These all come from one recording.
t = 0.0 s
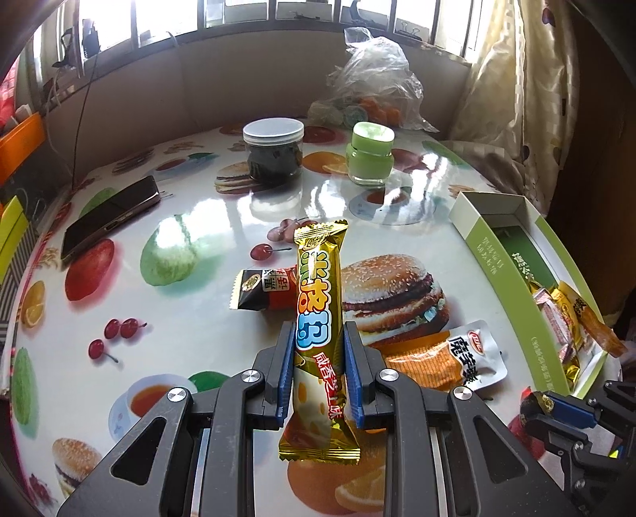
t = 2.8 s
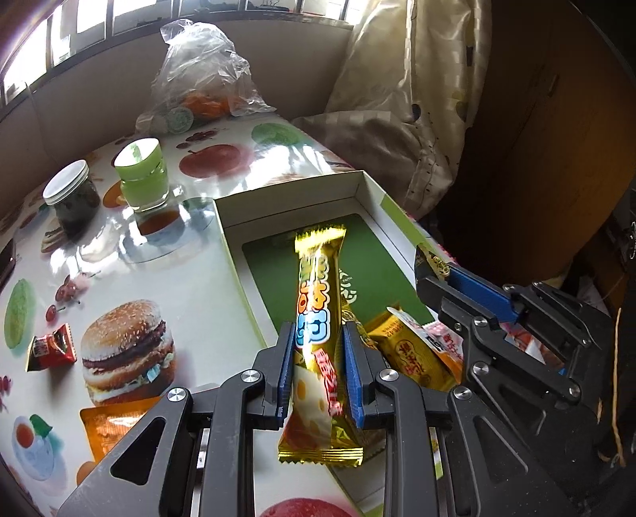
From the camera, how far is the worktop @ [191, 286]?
~0.173 meters
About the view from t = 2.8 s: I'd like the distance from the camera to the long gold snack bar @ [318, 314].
~0.112 meters
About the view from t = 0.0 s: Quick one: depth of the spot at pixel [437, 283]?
~0.191 meters
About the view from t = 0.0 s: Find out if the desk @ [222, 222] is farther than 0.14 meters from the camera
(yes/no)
yes
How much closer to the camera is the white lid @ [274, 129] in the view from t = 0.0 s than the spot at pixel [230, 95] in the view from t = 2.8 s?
0.048 meters
